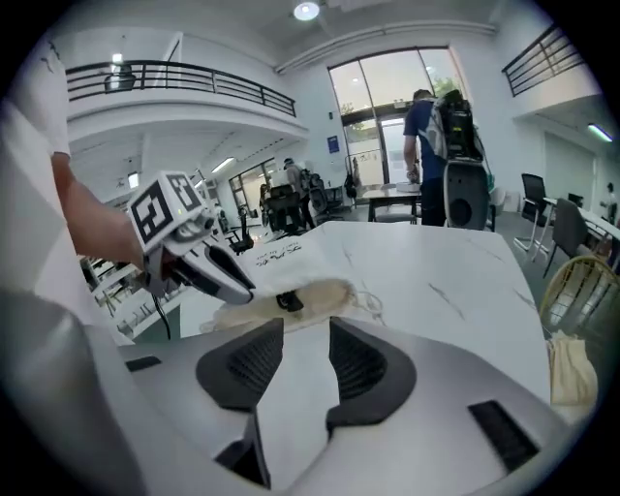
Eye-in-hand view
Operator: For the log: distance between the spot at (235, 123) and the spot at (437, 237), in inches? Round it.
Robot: 127 in
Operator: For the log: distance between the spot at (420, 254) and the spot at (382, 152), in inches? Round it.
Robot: 169 in
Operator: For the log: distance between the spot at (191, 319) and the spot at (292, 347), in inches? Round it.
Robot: 11 in
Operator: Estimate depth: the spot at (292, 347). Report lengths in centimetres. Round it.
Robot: About 19 cm from the camera.
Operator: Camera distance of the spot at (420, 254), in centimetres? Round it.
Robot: 31 cm.
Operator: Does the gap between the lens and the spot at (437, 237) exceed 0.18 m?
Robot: yes
